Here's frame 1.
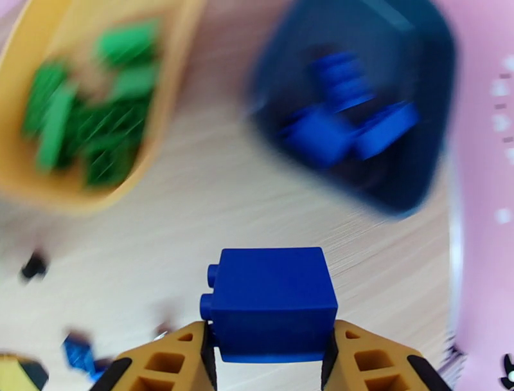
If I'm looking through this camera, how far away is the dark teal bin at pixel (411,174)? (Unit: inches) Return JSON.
{"value_in": 8.2}
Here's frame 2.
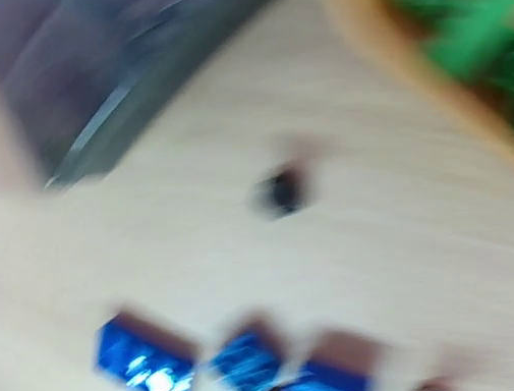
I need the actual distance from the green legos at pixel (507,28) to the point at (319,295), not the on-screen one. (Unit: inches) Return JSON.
{"value_in": 6.6}
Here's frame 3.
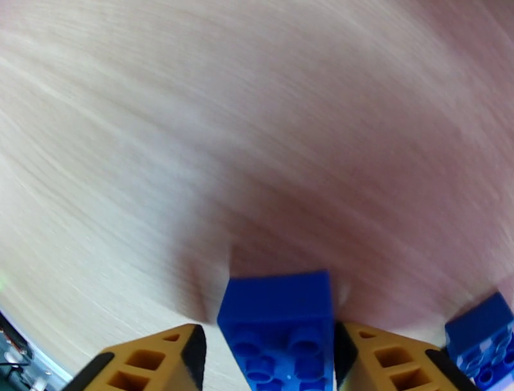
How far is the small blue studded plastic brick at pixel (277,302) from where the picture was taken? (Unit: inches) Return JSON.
{"value_in": 2.9}
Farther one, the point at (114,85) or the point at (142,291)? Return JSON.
{"value": "point at (142,291)"}
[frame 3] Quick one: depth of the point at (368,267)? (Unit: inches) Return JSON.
{"value_in": 3.1}
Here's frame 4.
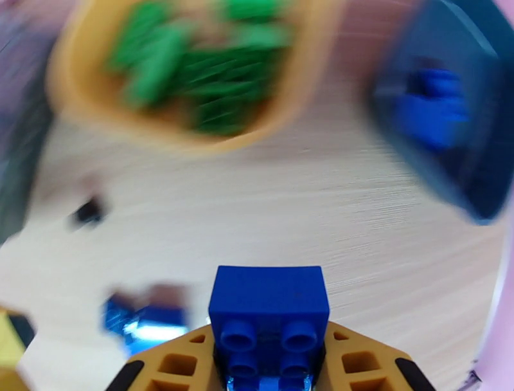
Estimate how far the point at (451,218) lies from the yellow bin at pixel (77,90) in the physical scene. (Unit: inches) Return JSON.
{"value_in": 13.1}
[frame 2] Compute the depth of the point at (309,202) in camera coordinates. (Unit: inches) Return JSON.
{"value_in": 8.8}
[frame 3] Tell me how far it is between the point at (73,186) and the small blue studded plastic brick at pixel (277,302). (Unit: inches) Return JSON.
{"value_in": 3.2}
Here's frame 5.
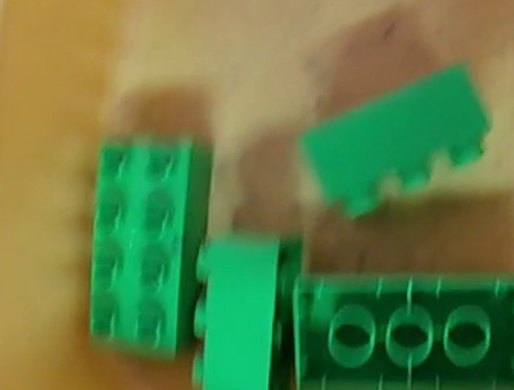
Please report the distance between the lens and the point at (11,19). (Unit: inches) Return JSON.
{"value_in": 6.5}
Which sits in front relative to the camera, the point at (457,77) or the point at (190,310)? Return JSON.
{"value": "point at (457,77)"}
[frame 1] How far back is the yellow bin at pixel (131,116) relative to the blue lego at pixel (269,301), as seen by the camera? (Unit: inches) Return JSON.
{"value_in": 3.4}
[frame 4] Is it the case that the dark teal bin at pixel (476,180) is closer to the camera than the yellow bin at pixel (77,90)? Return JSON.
{"value": false}
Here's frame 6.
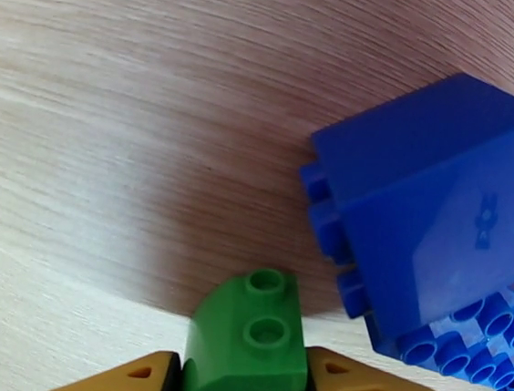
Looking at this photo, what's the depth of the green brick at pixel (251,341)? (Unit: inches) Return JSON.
{"value_in": 3.0}
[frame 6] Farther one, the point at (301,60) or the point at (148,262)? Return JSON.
{"value": "point at (148,262)"}
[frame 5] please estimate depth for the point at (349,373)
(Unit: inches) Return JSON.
{"value_in": 6.8}
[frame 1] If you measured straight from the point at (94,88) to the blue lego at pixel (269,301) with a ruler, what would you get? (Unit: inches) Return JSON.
{"value_in": 8.3}
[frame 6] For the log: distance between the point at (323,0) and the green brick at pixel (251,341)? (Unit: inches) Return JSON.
{"value_in": 2.7}
